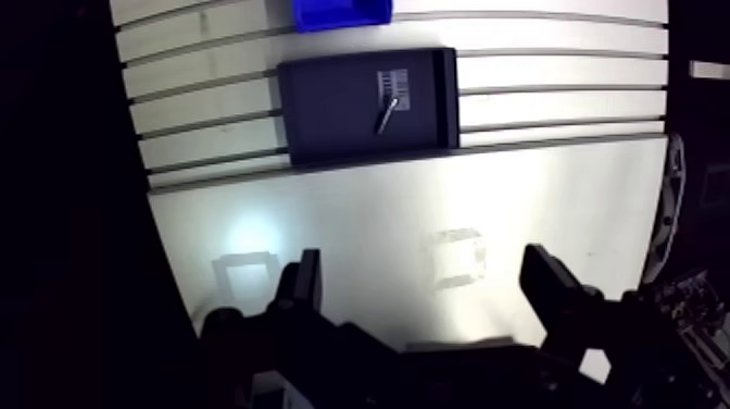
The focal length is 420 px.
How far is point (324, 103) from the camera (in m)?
0.495
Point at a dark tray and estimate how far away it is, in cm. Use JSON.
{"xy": [319, 102], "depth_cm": 49.4}
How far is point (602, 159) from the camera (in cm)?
53.3
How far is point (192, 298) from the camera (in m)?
0.596
